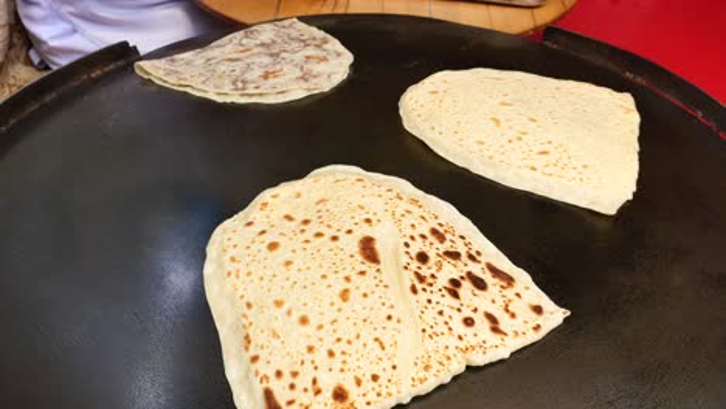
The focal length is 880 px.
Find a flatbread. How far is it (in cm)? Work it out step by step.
Location: (532, 134)
Edges: (402, 96), (635, 161)
Size in the image = sqrt((635 - 402)^2 + (161 - 96)^2) = 242 px
True size ≈ 29.0 cm
Distance from the camera = focal length * true size / size in the image = 880 * 29.0 / 242 = 105.5 cm
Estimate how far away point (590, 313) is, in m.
0.883
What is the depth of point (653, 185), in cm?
101.5
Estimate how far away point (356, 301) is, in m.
0.854
